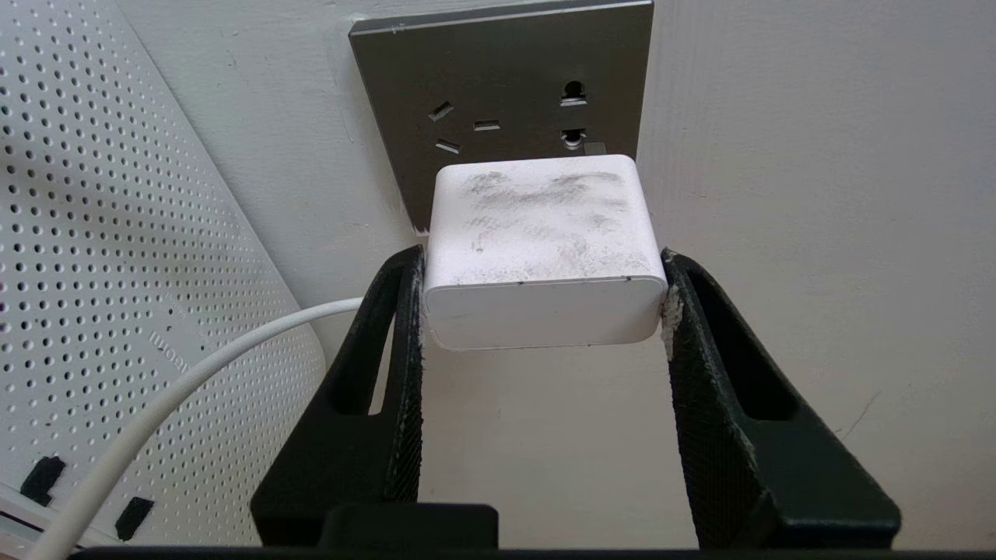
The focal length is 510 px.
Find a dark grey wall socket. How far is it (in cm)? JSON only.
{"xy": [505, 78], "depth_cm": 14.1}
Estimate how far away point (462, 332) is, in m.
0.130
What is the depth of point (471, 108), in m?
0.148
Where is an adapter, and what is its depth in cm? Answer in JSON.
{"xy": [541, 232], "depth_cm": 12.4}
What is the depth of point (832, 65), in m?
0.143
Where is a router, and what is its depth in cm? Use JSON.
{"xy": [94, 273], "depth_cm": 13.7}
